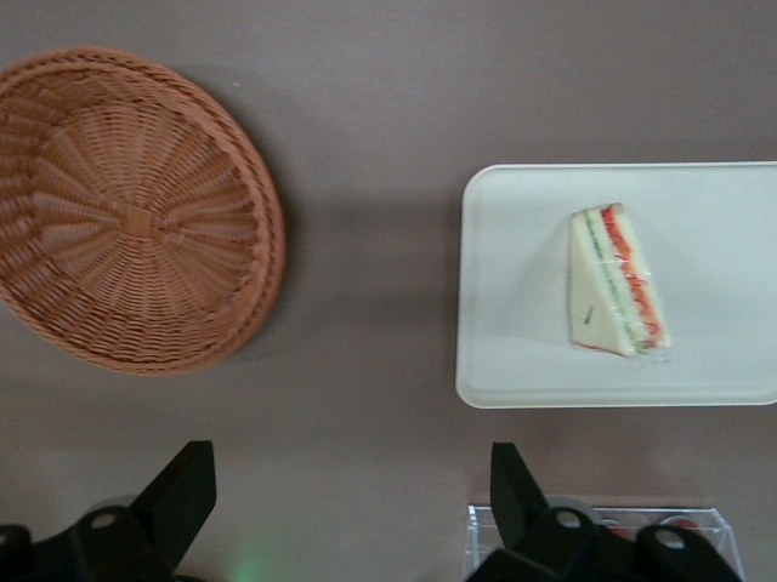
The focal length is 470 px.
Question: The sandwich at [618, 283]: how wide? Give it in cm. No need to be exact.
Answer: Just about 8 cm.

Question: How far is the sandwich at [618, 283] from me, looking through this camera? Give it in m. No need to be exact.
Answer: 0.42 m or so.

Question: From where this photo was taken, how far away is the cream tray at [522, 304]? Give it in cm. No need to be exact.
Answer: Maybe 49 cm.

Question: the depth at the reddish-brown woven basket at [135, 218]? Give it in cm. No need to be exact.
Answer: Maybe 45 cm.

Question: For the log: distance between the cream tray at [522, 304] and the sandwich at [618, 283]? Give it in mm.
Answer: About 102 mm apart.

